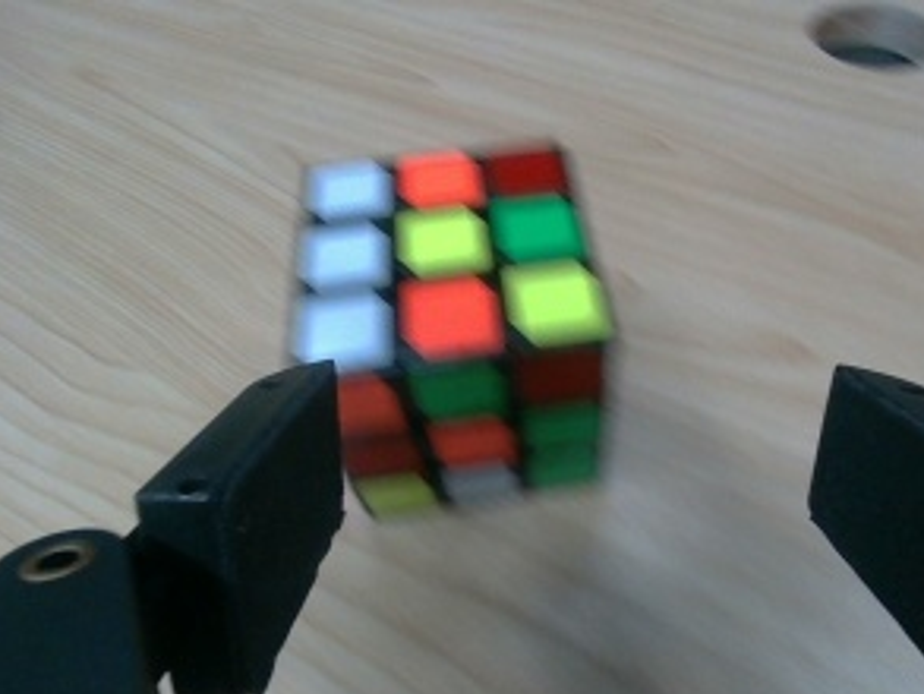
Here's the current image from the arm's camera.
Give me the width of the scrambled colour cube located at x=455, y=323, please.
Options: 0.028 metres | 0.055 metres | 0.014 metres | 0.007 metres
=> 0.055 metres
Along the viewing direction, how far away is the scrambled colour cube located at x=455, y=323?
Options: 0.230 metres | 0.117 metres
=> 0.117 metres
